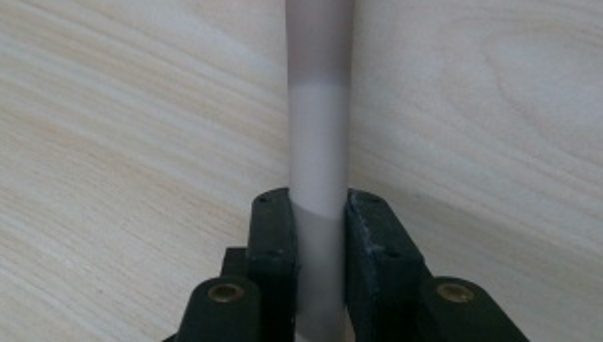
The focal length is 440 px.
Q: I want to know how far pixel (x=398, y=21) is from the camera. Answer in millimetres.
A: Pixel (x=398, y=21) sits about 127 mm away.
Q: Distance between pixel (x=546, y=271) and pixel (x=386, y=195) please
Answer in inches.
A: ~1.7 in
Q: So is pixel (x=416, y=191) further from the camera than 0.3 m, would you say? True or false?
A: false
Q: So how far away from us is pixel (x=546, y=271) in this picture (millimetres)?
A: Roughly 110 mm.
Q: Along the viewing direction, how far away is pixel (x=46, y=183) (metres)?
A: I'd say 0.135 m.
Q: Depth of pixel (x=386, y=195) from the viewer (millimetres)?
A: It's about 119 mm away.
